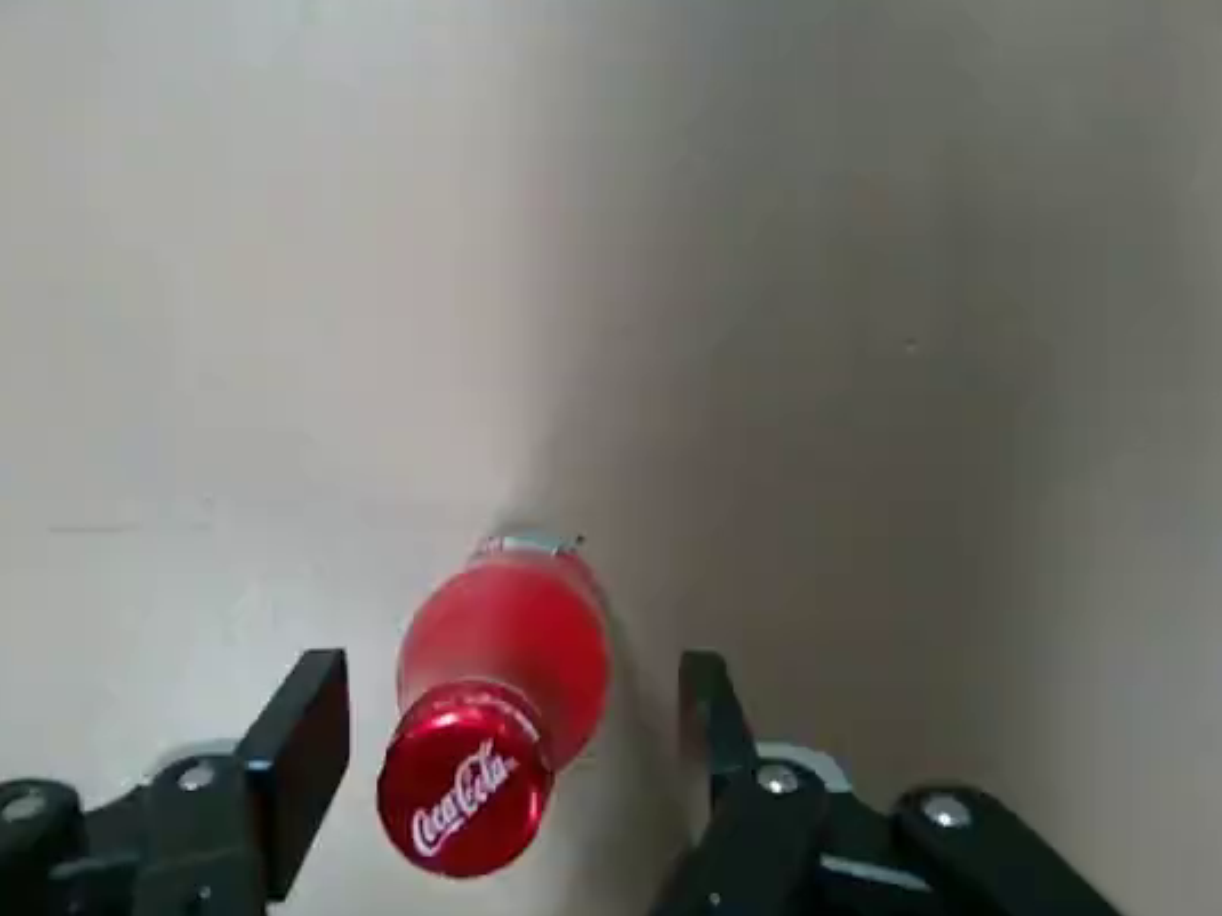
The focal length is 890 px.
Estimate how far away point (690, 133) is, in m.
0.328
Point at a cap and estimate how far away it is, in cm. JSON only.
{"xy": [464, 780], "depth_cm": 13.8}
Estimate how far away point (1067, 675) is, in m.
0.315
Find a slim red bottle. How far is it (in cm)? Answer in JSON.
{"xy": [501, 663], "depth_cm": 15.7}
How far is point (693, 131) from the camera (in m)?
0.328
